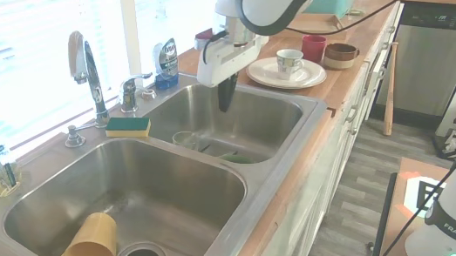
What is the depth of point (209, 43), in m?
0.626
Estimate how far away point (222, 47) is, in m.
0.644
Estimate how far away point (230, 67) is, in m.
0.696
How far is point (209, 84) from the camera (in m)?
0.659
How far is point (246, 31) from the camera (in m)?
0.648
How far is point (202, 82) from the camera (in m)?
0.666
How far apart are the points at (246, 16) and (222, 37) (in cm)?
11.9
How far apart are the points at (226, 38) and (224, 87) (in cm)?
11.7
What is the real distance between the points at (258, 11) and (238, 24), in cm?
12.4
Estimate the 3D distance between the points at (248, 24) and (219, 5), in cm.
12.2
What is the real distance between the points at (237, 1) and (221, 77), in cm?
16.6
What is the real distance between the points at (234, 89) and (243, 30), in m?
0.152
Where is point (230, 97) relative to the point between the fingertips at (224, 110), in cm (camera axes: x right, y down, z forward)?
1.1, -2.5, -2.6
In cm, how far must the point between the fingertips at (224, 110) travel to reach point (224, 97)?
4.3
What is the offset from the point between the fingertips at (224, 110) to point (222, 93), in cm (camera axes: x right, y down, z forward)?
-0.8, -3.3, -3.8
